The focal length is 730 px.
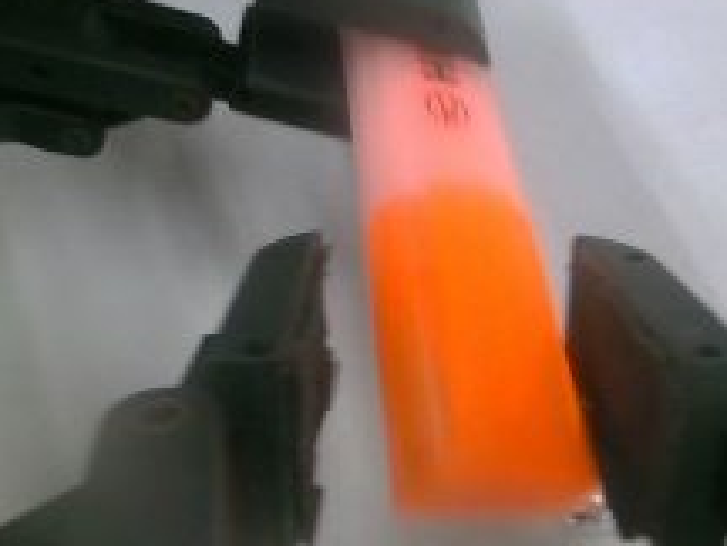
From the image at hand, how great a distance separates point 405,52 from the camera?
0.104 meters

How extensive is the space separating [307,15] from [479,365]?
0.197 feet

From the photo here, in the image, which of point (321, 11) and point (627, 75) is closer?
point (321, 11)

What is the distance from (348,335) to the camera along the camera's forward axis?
165 millimetres

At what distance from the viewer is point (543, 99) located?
175 mm

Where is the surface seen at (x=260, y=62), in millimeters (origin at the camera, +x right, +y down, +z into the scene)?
(-18, -37, 129)

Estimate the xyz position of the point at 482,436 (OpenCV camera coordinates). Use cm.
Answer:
(1.3, 1.8, 7.9)

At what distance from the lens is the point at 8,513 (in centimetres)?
16.5

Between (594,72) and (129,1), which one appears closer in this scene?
(129,1)

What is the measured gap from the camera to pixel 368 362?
6.38 inches

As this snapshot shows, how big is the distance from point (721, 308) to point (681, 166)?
34 millimetres

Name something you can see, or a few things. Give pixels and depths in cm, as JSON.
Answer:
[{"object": "orange cap", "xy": [472, 352], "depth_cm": 8.3}]

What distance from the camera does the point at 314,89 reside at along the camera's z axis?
0.131 metres

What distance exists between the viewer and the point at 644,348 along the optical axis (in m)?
0.074

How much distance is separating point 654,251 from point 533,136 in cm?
3.9

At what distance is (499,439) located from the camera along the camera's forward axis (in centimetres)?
7.9

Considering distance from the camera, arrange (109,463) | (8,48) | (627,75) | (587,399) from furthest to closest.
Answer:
(627,75) → (8,48) → (587,399) → (109,463)

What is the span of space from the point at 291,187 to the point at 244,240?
0.017 metres
